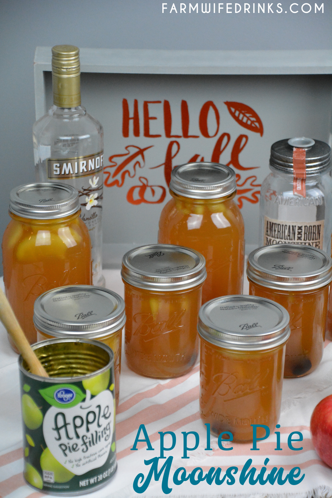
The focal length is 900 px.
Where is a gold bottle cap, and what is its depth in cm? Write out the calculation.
Location: (66, 75)
Edges: (64, 44), (67, 107)
Size in pixels = sqrt((67 - 64)^2 + (107 - 44)^2) = 63 px
Actual size ≈ 7.1 cm
Depth = focal length * actual size / size in pixels = 900 * 7.1 / 63 = 101.4 cm
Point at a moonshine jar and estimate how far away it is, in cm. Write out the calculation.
Location: (241, 364)
Edges: (237, 441), (245, 296)
Size in pixels = sqrt((245 - 237)^2 + (441 - 296)^2) = 145 px
Actual size ≈ 13.7 cm
Depth = focal length * actual size / size in pixels = 900 * 13.7 / 145 = 85.0 cm
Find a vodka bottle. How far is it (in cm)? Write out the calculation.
Location: (72, 146)
Edges: (54, 46), (96, 284)
Size in pixels = sqrt((96 - 54)^2 + (284 - 46)^2) = 242 px
Actual size ≈ 28.3 cm
Depth = focal length * actual size / size in pixels = 900 * 28.3 / 242 = 105.2 cm
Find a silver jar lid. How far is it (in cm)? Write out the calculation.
Location: (79, 312)
Edges: (34, 312), (124, 311)
Size in pixels = sqrt((124 - 34)^2 + (312 - 311)^2) = 90 px
Actual size ≈ 8.8 cm
Depth = focal length * actual size / size in pixels = 900 * 8.8 / 90 = 88.0 cm
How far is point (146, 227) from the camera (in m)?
1.323
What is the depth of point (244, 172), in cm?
128.2
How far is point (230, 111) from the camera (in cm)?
124.9
